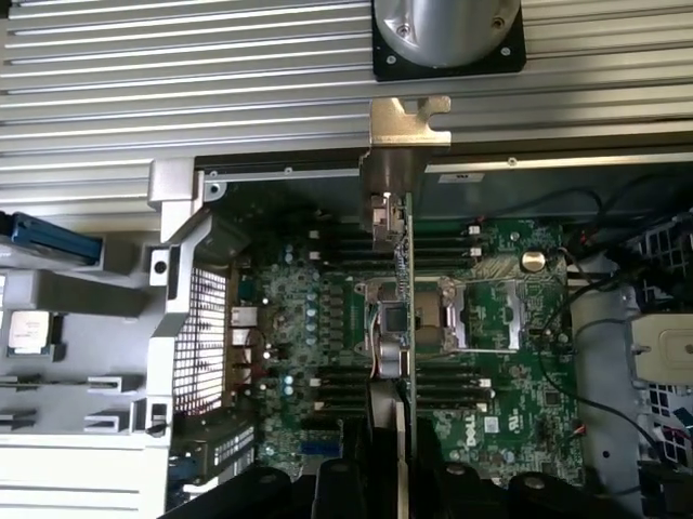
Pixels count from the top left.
So how far away from us is the point at (537, 261) in this picture? Roughly is fine.

15 in

how about the point at (480, 134), is it farther than 30 in from the camera
(yes/no)

no

Any idea how far the point at (597, 270) is from the point at (59, 242)? Roughly is fine.

19 in

Seen from the camera, which is farther off, the point at (282, 305) or the point at (566, 165)?

the point at (282, 305)

